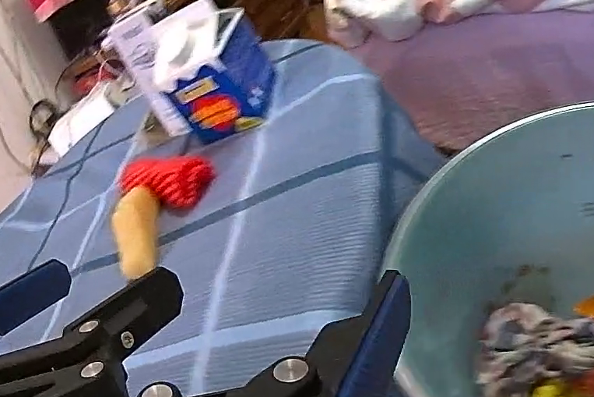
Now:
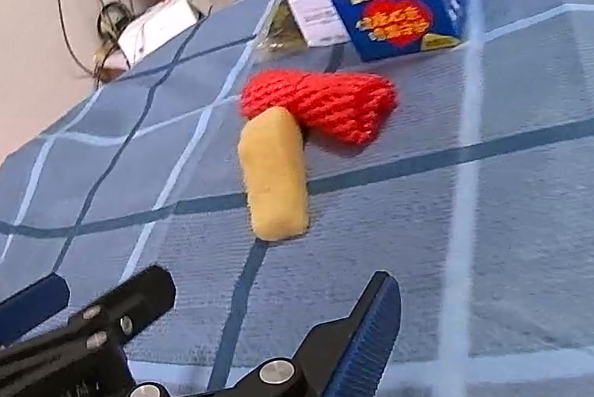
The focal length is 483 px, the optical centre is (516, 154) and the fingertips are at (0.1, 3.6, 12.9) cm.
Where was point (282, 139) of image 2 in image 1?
[136, 209]
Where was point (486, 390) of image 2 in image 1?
[221, 349]
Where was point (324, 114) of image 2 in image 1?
[164, 188]
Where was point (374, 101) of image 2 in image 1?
[193, 176]
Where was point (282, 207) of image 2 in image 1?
[137, 255]
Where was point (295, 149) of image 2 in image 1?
[148, 215]
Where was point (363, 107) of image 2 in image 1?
[187, 180]
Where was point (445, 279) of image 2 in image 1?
[213, 288]
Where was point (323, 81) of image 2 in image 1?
[164, 164]
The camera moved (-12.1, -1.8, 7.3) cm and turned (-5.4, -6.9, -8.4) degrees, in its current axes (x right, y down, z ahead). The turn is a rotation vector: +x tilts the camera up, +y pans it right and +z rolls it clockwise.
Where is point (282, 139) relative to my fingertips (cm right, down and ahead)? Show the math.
Match in image 1: (136, 209)
Lens distortion: too large to triangulate
Depth ≈ 22.4 cm
Right of the camera ≈ -11.9 cm
Down from the camera ≈ -0.8 cm
Offset = (right, down, depth) - fingertips = (-11.9, -0.8, 22.4) - (0.1, 3.6, 12.9) = (-12.0, -4.4, 9.5) cm
Between the fingers? no
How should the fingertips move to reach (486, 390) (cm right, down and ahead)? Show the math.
Match in image 1: (221, 349)
Lens distortion: too large to triangulate
Depth ≈ 13.7 cm
Right of the camera ≈ -0.9 cm
Down from the camera ≈ 7.3 cm
Offset = (right, down, depth) - fingertips = (-0.9, 7.3, 13.7) - (0.1, 3.6, 12.9) = (-1.0, 3.7, 0.8) cm
Between the fingers? no
